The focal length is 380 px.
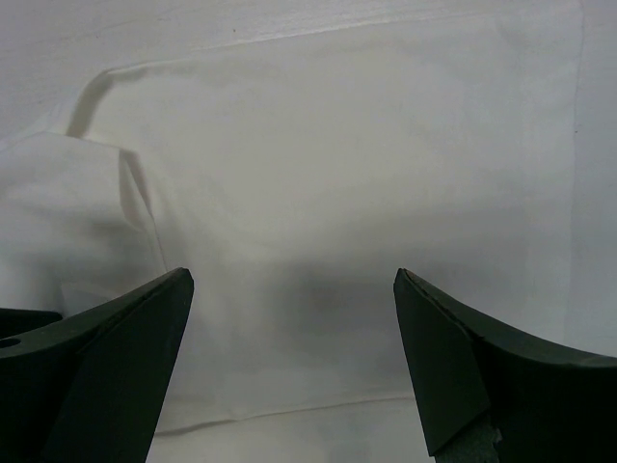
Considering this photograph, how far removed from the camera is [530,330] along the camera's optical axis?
219mm

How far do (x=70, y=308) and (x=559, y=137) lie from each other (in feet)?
1.073

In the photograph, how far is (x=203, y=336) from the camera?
254 millimetres

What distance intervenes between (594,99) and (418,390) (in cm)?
18.0

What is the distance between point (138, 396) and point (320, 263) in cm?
14.2

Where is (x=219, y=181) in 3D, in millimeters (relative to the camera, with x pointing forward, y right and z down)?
(232, -55, -34)

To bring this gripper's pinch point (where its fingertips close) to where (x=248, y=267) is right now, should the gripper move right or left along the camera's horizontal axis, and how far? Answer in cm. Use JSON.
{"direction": "left", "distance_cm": 3.2}

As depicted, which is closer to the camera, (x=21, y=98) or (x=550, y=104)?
(x=550, y=104)

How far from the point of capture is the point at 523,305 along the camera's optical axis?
0.712 ft

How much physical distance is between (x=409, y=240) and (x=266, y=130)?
0.346 feet

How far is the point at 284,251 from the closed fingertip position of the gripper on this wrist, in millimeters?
85

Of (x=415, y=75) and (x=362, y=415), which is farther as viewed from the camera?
(x=362, y=415)

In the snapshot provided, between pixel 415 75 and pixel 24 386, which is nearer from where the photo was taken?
pixel 24 386

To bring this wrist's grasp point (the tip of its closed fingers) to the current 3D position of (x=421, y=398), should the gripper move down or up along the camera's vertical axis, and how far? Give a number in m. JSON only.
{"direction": "down", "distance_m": 0.034}

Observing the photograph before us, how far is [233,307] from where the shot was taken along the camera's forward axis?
0.246 metres

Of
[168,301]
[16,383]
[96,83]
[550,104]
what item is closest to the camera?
[16,383]

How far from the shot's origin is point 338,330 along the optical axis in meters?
0.238

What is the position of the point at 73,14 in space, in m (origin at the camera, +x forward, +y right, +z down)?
(0.226, -0.142, -0.135)

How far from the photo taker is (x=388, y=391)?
240mm

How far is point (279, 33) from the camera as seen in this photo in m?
0.211

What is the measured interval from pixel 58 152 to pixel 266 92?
0.145 meters

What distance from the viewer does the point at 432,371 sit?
0.350 feet

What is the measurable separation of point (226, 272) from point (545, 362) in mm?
203

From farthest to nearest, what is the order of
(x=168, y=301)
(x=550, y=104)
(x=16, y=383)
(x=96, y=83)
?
1. (x=96, y=83)
2. (x=550, y=104)
3. (x=168, y=301)
4. (x=16, y=383)

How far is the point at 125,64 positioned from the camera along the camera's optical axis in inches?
8.95

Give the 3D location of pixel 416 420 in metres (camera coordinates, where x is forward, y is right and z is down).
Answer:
(0.241, 0.070, 0.118)

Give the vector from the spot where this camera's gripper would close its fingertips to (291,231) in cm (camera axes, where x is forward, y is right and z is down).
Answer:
(8.2, -0.4, -2.0)
